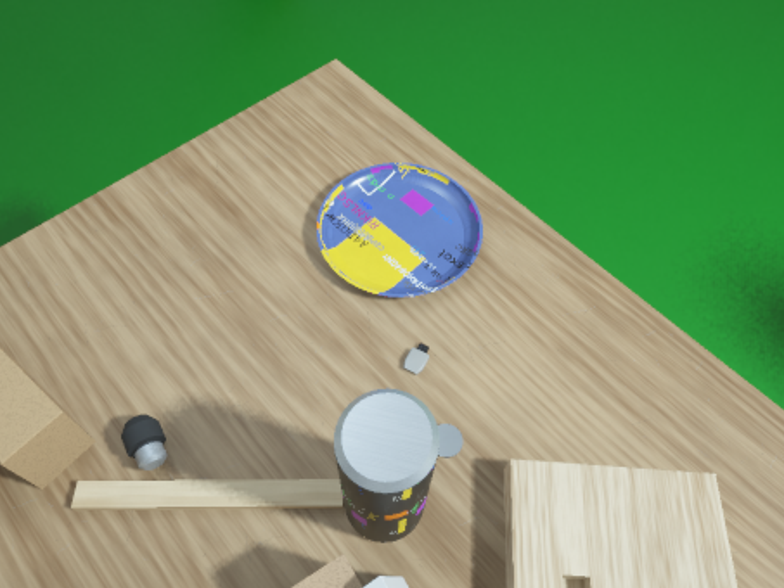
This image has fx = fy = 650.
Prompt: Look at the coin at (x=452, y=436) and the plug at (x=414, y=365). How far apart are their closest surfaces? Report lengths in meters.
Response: About 0.041 m

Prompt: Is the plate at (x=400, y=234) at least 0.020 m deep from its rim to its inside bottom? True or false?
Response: False

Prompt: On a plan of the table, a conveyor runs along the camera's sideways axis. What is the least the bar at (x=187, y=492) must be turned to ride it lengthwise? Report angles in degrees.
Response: About 0 degrees

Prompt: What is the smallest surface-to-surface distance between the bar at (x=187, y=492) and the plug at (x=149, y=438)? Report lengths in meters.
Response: About 0.006 m

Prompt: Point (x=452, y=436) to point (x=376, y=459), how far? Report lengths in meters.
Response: About 0.152 m

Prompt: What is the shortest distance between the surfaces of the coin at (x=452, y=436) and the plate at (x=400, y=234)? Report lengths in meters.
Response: About 0.100 m

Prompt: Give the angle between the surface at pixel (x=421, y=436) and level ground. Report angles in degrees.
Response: About 0 degrees

